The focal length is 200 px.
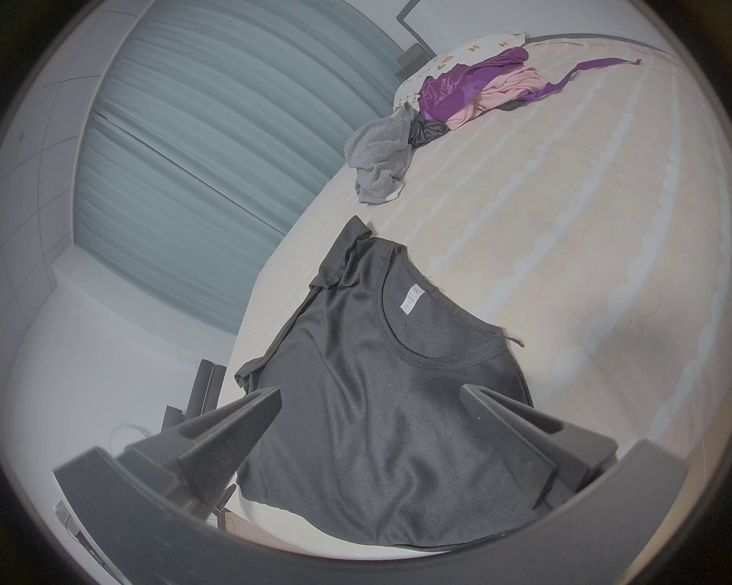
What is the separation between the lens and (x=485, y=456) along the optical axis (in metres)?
0.093

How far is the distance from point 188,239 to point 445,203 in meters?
2.109

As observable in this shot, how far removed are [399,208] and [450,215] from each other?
11.6 cm

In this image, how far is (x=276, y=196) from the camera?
137.8 cm

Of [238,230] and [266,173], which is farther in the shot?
[238,230]

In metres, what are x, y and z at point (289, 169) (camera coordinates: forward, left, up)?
(1.270, 0.562, 0.916)

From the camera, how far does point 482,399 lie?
71 millimetres

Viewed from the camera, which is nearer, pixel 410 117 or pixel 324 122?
pixel 410 117

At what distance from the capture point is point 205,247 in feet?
4.890

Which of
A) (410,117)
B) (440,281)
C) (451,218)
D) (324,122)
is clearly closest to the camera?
(440,281)

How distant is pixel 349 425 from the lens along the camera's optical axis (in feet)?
0.614

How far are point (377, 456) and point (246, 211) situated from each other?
5.830 feet

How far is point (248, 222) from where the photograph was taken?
1455 millimetres

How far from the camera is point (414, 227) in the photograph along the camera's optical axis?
268mm

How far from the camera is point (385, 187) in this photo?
33.9cm

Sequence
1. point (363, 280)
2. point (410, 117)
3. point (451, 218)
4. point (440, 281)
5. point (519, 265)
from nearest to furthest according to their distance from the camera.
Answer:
point (519, 265) → point (440, 281) → point (451, 218) → point (363, 280) → point (410, 117)

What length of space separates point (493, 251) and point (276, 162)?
1594mm

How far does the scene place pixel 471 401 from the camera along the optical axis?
79 millimetres

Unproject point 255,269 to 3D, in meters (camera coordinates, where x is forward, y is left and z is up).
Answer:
(1.755, 1.067, 0.225)

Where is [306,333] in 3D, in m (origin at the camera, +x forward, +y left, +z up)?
(0.352, 0.108, -0.076)

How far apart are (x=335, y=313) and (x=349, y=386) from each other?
120 millimetres

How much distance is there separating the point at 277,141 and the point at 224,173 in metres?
0.476

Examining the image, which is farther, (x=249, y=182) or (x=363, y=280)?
(x=249, y=182)
